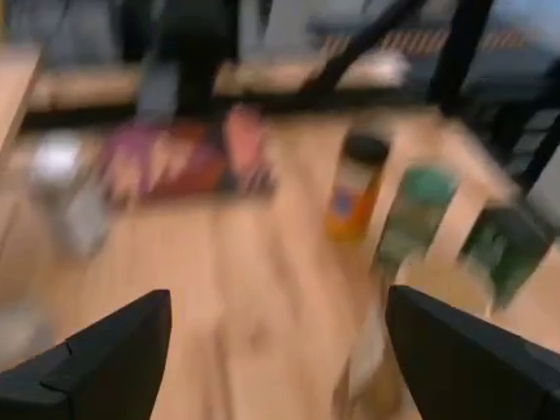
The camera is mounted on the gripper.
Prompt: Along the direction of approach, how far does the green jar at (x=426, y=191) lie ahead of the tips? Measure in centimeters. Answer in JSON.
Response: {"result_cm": 23.0}

